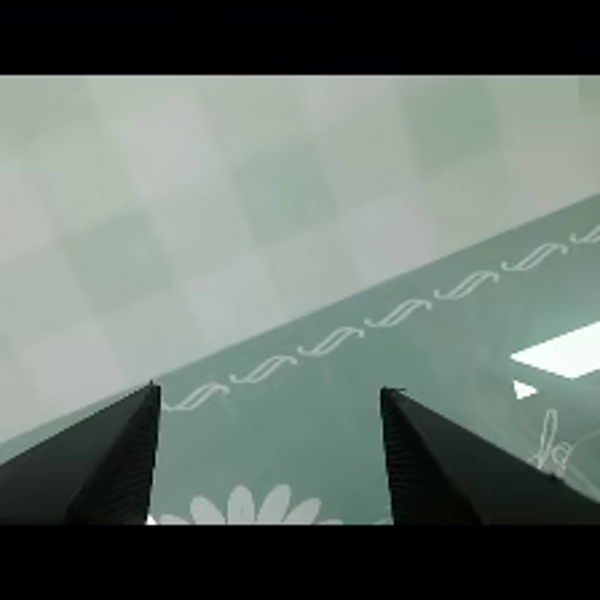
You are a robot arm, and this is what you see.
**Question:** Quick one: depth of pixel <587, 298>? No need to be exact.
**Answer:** 32 cm

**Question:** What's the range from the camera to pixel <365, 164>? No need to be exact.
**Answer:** 28 cm

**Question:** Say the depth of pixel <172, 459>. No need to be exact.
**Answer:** 31 cm

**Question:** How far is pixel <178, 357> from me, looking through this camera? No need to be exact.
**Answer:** 30 cm

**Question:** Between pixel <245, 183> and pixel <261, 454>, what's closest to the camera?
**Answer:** pixel <245, 183>

